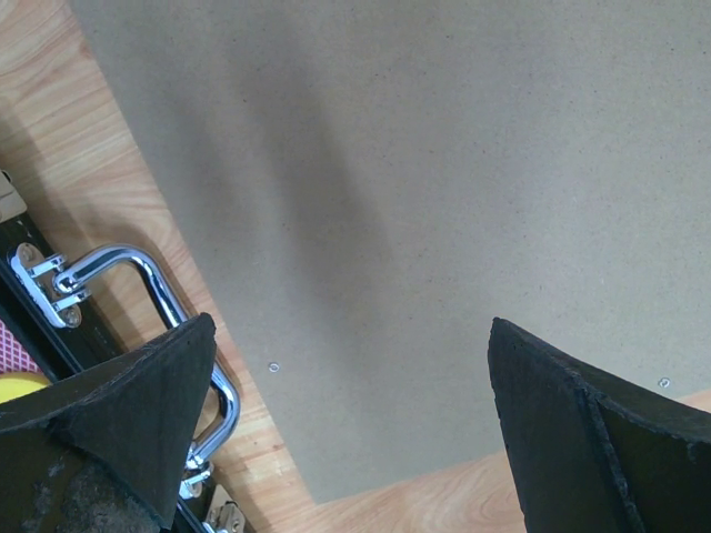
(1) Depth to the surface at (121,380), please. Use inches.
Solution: 4
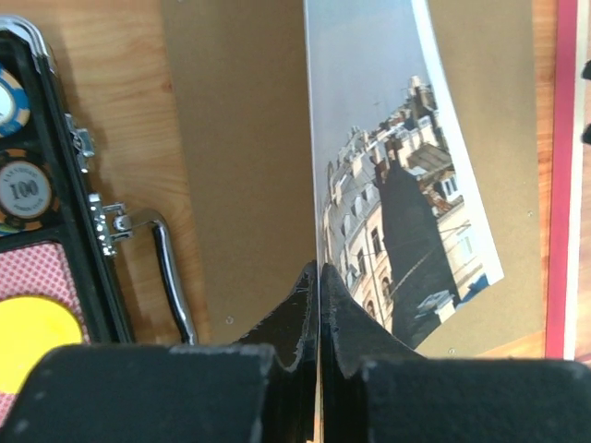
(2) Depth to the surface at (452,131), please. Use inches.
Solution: 12
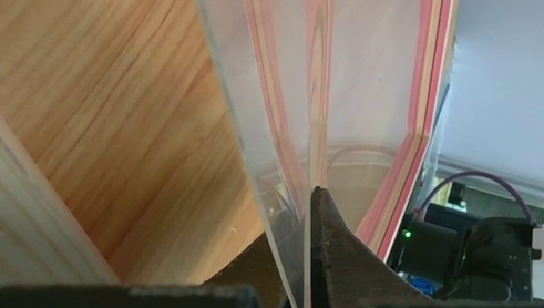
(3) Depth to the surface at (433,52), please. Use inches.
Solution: 14
